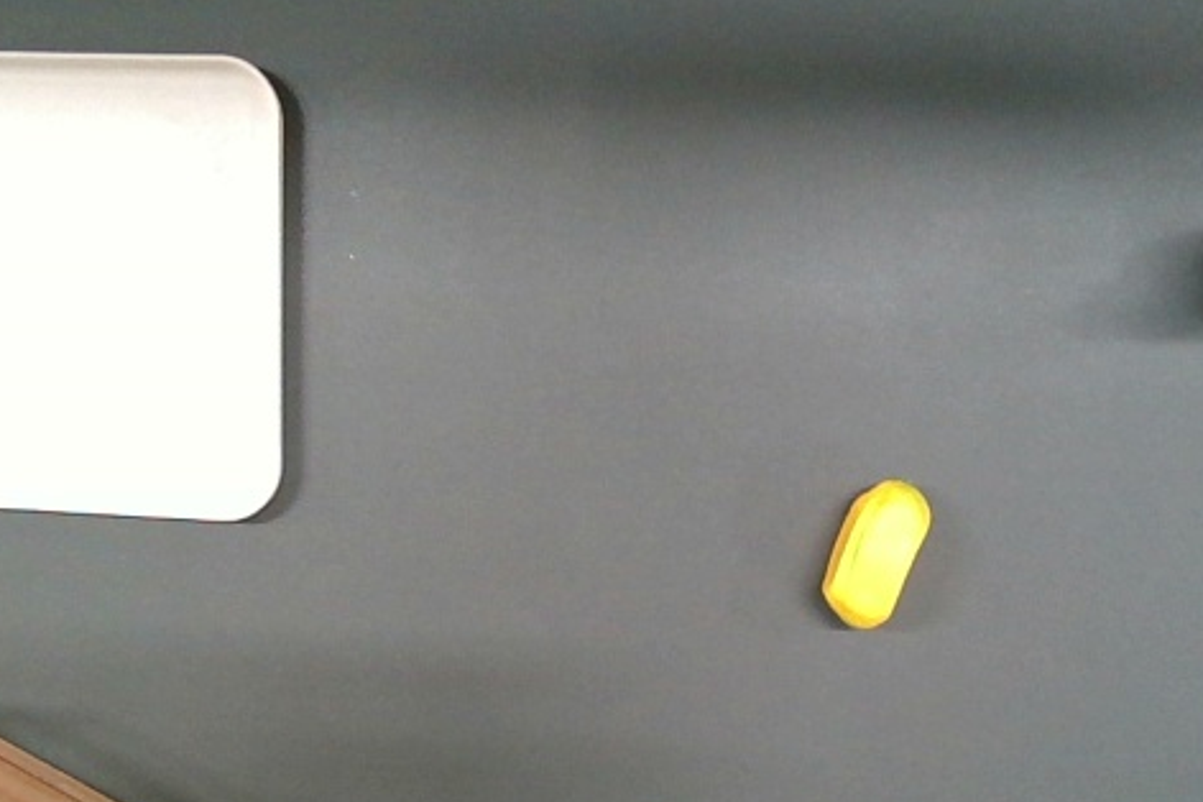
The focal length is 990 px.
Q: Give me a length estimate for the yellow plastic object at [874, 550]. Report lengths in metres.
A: 0.080m.
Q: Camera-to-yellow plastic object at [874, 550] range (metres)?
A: 0.525m.
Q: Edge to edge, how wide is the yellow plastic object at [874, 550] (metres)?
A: 0.039m.
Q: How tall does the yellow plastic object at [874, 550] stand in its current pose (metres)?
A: 0.039m.
